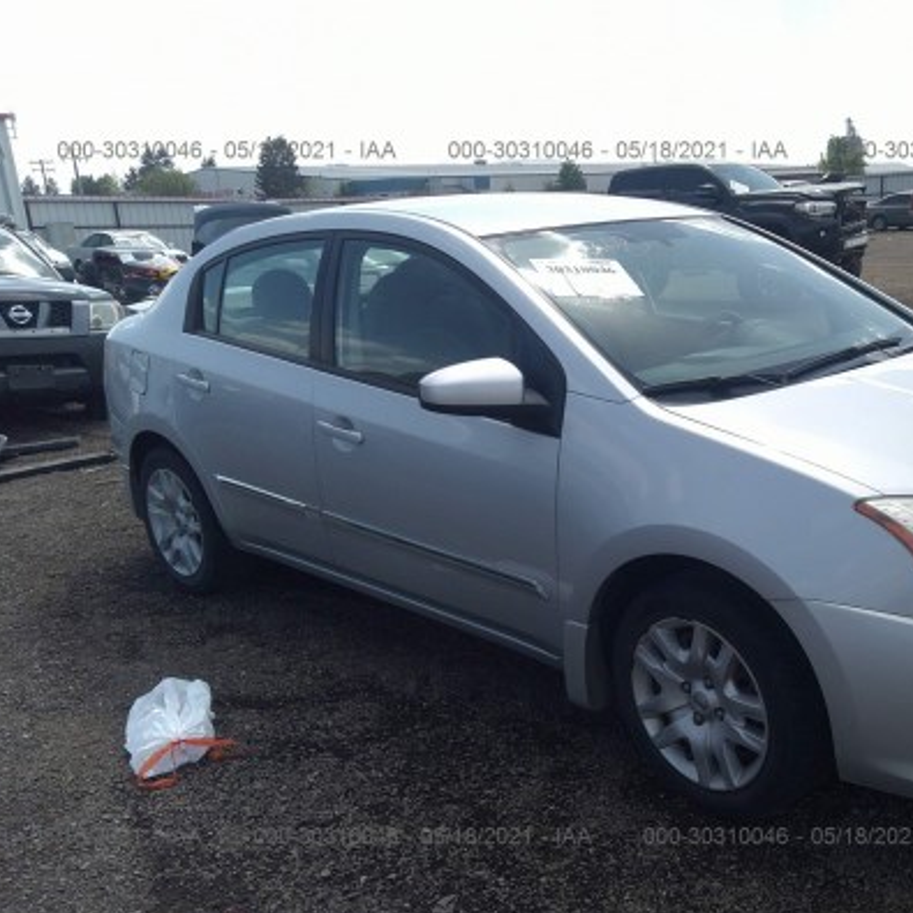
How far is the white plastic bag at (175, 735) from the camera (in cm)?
369.3
